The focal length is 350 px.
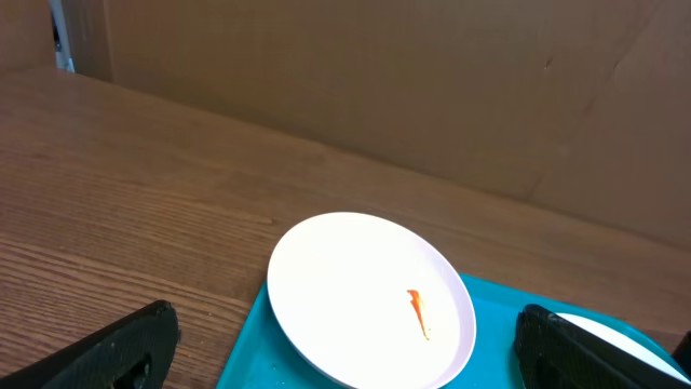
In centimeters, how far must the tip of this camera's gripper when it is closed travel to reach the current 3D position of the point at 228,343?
19.6

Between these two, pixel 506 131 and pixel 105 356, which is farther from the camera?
pixel 506 131

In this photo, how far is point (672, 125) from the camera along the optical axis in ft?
1.803

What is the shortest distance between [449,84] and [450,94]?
16 millimetres

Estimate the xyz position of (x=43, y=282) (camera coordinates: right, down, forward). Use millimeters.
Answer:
(-224, 64, 256)

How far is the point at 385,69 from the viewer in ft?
1.822

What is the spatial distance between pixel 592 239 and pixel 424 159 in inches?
11.84

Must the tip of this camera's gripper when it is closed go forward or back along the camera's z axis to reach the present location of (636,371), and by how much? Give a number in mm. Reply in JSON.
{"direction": "back", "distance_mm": 34}

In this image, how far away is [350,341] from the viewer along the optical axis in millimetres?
277

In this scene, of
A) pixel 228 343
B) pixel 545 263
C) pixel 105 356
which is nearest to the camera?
pixel 105 356

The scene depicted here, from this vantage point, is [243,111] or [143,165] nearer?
[143,165]

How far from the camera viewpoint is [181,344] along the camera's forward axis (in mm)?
245

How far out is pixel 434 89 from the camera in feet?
1.843

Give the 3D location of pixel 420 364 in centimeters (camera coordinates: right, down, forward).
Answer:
(5.8, 13.4, 27.6)

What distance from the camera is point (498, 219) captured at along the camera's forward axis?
1.764 ft

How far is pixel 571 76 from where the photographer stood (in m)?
0.529

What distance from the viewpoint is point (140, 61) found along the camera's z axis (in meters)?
0.596

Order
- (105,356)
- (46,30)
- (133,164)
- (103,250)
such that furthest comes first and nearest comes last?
(46,30) > (133,164) > (103,250) > (105,356)

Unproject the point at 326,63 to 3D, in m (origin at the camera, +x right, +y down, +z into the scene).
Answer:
(-0.033, -0.212, 0.561)

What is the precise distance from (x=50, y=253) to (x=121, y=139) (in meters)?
0.213

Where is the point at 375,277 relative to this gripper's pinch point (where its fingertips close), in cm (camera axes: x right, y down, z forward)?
(2.8, 4.6, 24.9)

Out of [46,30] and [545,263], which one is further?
[46,30]

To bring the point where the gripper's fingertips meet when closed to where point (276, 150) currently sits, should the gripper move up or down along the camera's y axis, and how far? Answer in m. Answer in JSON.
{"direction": "up", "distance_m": 0.102}

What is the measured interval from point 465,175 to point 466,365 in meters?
0.403

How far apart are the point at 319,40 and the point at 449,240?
359 mm

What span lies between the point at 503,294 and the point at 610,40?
409 mm

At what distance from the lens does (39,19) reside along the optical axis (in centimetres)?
56.2
